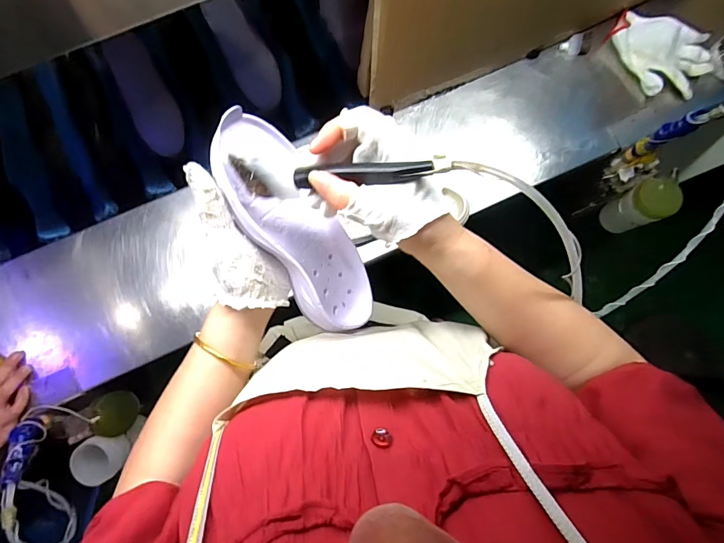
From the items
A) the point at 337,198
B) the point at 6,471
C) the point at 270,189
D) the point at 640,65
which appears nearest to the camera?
the point at 337,198

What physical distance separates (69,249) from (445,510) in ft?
2.263

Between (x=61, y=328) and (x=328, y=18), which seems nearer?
(x=61, y=328)

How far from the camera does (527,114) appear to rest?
0.717 m

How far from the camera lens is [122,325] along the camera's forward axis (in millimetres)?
646

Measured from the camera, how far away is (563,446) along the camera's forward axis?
21.6cm

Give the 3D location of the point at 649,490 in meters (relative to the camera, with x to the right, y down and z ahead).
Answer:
(0.130, 0.099, 0.187)

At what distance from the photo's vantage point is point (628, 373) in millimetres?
280

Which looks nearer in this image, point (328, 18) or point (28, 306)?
point (28, 306)

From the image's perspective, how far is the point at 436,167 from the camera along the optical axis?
273 millimetres

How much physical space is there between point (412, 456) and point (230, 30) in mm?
759

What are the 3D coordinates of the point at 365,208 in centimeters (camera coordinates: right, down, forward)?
(0.2, -4.3, 27.5)

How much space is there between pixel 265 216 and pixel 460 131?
0.486m

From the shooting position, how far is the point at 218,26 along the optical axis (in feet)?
2.346

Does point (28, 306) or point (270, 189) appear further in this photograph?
point (28, 306)

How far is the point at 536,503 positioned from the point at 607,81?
0.794 m

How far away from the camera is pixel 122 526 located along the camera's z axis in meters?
0.232

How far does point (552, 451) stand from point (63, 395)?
70.1cm

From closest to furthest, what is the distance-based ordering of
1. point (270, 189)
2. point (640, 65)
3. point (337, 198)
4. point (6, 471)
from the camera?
1. point (337, 198)
2. point (270, 189)
3. point (6, 471)
4. point (640, 65)

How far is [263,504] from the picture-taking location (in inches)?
8.72

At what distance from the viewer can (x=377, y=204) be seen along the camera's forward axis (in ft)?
0.906

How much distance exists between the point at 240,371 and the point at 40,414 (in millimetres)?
486

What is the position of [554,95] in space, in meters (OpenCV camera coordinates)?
(0.336, -0.308, 0.724)
